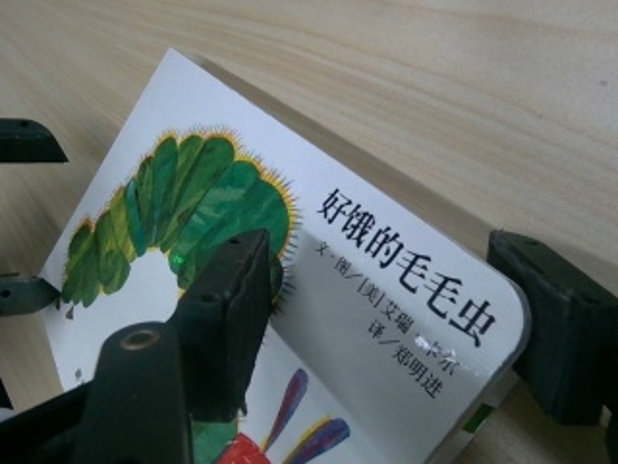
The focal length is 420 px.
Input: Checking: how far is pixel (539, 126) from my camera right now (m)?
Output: 0.109
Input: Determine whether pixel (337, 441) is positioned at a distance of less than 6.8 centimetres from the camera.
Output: No.
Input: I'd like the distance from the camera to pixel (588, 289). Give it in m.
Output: 0.064
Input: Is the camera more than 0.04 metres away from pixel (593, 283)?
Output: Yes.
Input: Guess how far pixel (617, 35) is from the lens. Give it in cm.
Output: 10.3
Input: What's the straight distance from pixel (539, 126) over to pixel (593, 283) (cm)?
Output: 5.9
